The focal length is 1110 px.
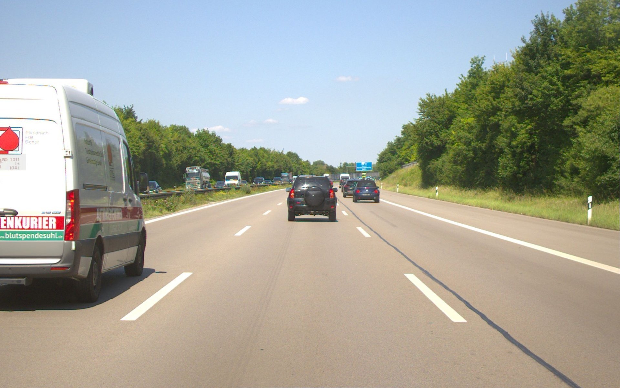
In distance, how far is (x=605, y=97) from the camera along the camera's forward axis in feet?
173

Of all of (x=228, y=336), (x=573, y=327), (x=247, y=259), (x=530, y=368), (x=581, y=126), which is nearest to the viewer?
(x=530, y=368)

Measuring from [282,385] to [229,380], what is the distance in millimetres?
424

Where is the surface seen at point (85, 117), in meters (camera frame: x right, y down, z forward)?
(-2.56, -0.83, 12.74)

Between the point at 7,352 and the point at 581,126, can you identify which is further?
the point at 581,126

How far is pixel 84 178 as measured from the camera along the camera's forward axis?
12.4 m

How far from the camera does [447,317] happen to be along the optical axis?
12.4 m

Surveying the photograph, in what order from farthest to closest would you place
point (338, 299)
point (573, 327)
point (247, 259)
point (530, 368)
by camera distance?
point (247, 259) → point (338, 299) → point (573, 327) → point (530, 368)

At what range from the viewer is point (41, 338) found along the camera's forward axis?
10542 mm

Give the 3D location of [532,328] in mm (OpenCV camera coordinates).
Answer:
(2305, 1407, 11385)

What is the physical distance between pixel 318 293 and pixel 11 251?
5186mm

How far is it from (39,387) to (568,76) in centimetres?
5428

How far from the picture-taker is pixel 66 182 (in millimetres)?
11394

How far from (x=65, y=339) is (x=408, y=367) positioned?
3367 mm

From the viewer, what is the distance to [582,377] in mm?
8714

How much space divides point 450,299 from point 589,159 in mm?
37586

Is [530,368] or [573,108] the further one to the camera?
[573,108]

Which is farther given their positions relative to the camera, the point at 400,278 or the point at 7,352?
the point at 400,278

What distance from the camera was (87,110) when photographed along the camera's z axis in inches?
515

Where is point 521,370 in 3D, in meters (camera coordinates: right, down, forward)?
(1.74, 1.45, 8.99)

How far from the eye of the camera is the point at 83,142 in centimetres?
1240

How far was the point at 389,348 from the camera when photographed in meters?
10.1

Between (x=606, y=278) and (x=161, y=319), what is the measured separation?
839 centimetres
